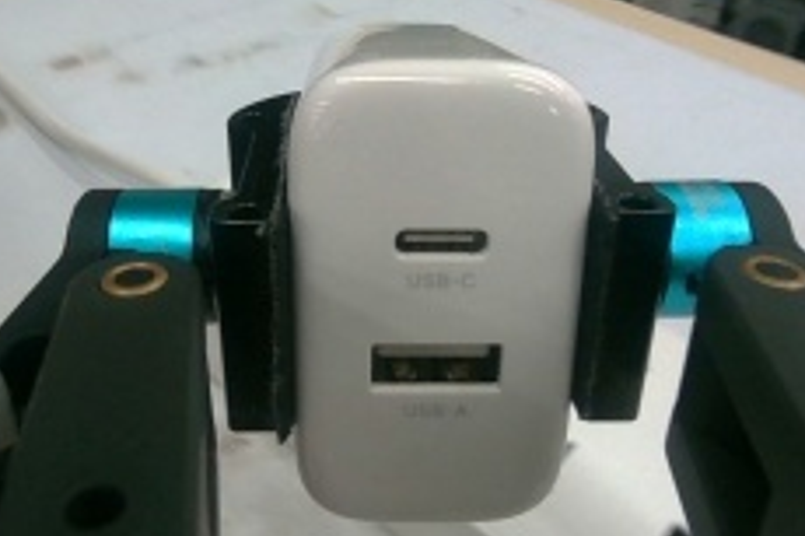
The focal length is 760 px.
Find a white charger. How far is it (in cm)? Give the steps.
Pixel: (439, 134)
Opposite edges: (295, 273), (579, 273)
Size in the image = 579 - 295 = 284 px
Physical size ≈ 3.4 cm
Distance = focal length · physical size / size in the image = 760 · 3.4 / 284 = 9.1 cm
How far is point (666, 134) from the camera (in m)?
0.353
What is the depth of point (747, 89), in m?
0.387
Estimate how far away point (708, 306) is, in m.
0.078
